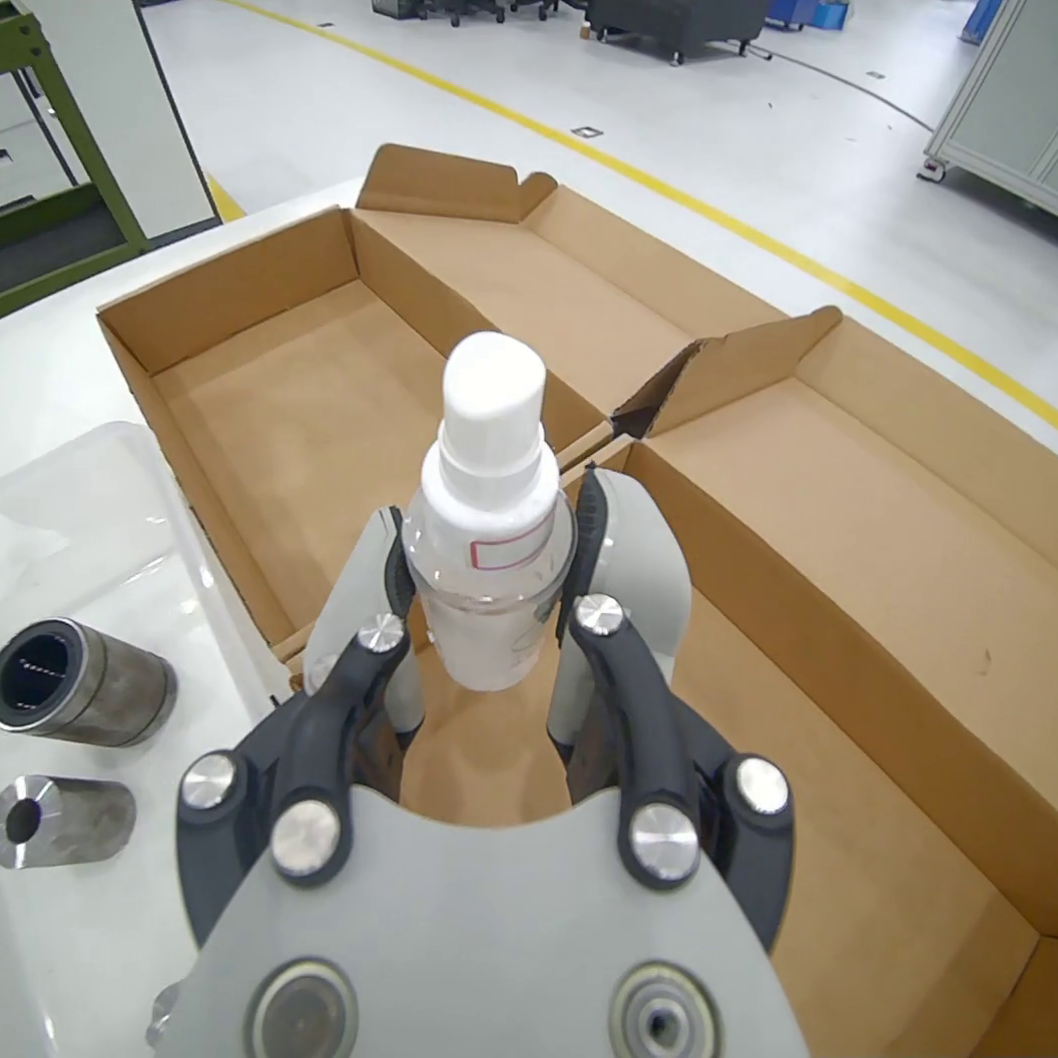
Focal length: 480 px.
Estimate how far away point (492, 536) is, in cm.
8.7
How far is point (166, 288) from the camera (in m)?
0.352
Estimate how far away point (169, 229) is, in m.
1.581
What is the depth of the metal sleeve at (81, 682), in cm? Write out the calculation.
Real size: about 5.2 cm
Opposite edges: (73, 741), (90, 627)
Size in pixels = sqrt((90 - 73)^2 + (741 - 627)^2) = 115 px
Distance from the camera = focal length * real size / size in pixels = 480 * 5.2 / 115 = 21.7 cm
